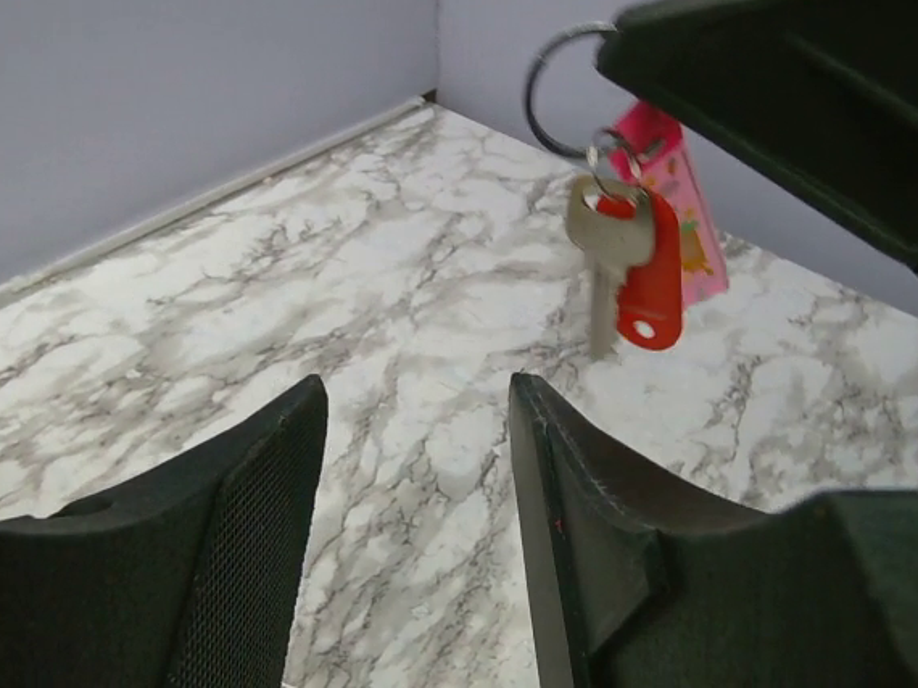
The axial distance from the jaws to the key @ (x=616, y=245) is 1.0 inches.
The axial distance from the jaws to the red tag @ (x=653, y=292) is 0.8 inches.
Compared with the fingertips, the key @ (x=616, y=245) sits off to the side by 1.9 inches right.
To line the gripper up with the red tag @ (x=653, y=292), it needs to move 2.2 inches right.
